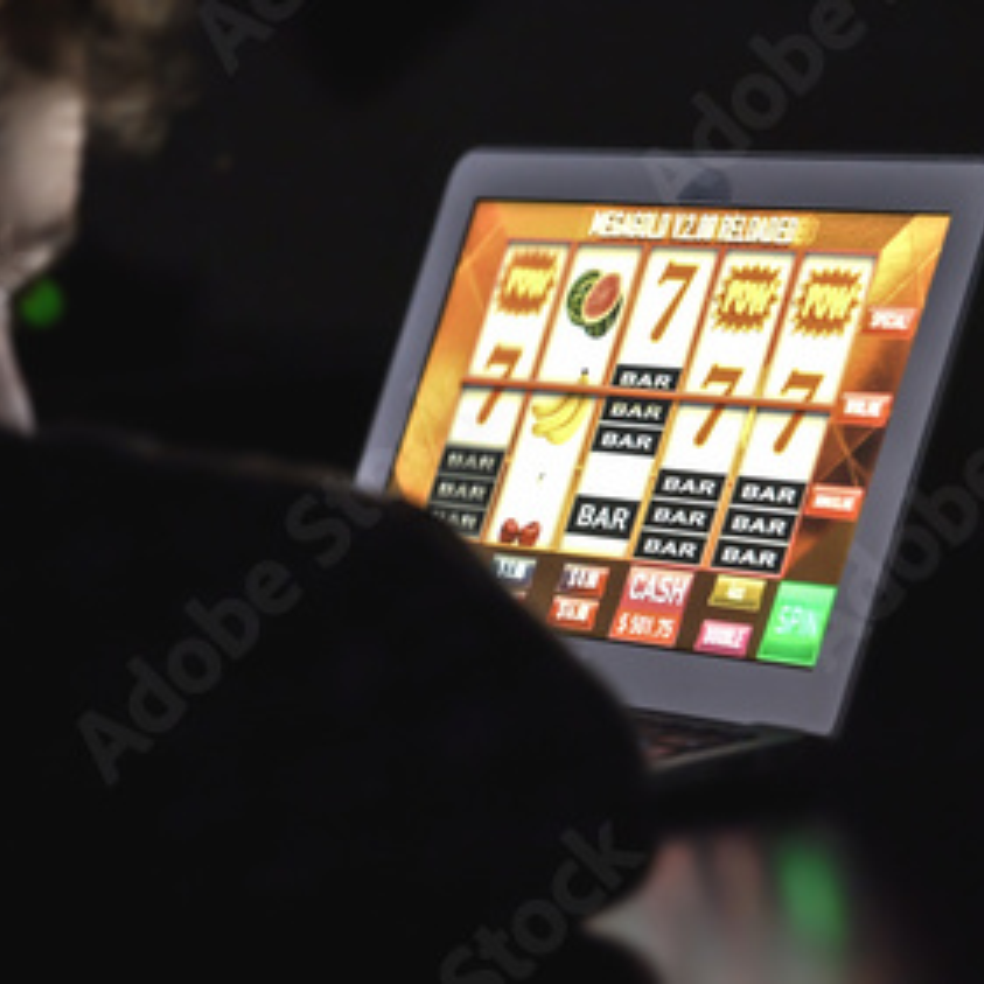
Q: Checking: how far is the laptop @ <688, 414> from my camera right now?
a) 4.59 metres b) 1.26 metres c) 8.75 metres d) 2.41 metres
A: b
